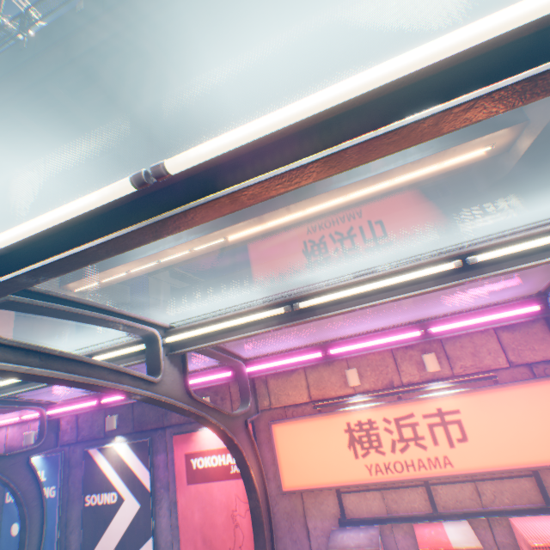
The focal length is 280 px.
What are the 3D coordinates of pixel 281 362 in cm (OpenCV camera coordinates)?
(16, 223, 704)

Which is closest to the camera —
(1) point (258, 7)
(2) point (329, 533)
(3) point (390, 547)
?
(3) point (390, 547)

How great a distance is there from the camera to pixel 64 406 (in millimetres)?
8938

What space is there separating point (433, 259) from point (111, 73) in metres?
10.6

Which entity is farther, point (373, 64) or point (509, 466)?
point (373, 64)

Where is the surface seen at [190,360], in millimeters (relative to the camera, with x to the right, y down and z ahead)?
(-2792, 2820, 9070)

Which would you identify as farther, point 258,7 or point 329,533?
point 258,7

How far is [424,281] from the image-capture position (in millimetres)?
3824

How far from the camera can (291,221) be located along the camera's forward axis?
647 inches

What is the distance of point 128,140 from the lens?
1109cm

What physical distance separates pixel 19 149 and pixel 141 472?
41.2 feet

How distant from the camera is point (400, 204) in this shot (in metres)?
29.2

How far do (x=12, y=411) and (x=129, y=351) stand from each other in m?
10.8

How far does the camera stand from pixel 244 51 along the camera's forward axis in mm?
8844

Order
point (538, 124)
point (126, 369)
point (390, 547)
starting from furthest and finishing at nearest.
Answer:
1. point (538, 124)
2. point (390, 547)
3. point (126, 369)

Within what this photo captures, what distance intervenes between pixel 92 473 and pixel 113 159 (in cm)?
1178

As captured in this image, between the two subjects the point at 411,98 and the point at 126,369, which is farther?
the point at 126,369

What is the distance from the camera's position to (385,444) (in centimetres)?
658

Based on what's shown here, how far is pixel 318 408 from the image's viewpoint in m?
7.40

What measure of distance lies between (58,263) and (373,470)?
7635 mm

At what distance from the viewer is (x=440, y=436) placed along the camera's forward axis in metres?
6.30

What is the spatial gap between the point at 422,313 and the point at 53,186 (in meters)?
15.8

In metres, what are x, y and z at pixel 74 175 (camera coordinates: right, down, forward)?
(-8.88, -4.39, 12.17)
